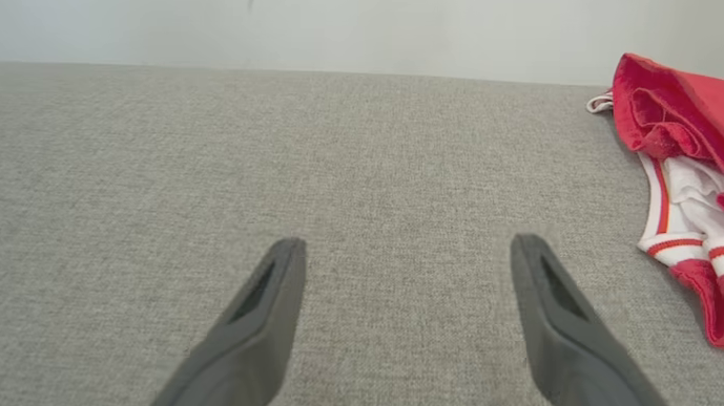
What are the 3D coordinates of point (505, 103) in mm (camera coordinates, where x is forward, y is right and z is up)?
(303, 86, 60)

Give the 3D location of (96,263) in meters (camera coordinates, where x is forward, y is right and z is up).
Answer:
(0.185, -0.090, -0.021)

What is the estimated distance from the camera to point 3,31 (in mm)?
563

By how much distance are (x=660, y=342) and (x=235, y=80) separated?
0.900ft

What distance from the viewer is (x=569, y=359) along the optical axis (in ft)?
0.254

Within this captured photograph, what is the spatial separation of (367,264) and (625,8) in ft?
1.401

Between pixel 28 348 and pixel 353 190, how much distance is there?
4.78 inches

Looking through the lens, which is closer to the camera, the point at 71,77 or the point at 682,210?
the point at 682,210

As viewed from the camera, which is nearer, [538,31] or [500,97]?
[500,97]

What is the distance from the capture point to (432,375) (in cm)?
14.4

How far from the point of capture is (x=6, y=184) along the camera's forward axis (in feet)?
0.744

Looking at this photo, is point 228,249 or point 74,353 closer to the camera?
point 74,353

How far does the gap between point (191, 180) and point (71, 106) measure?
0.378 ft

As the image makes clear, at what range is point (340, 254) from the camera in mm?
185

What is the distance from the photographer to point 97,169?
0.234m

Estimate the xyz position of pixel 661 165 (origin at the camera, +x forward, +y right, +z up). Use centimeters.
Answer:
(22.9, 14.2, 1.9)

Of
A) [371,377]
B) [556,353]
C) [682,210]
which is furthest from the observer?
[682,210]

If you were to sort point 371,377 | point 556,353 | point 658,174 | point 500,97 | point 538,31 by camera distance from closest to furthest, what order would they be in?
point 556,353 → point 371,377 → point 658,174 → point 500,97 → point 538,31

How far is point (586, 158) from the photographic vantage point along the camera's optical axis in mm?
242

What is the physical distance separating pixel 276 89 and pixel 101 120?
0.308 feet

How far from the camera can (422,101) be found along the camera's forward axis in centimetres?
30.2

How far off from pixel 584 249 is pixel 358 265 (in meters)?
0.085

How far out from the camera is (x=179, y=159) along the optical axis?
0.241 meters
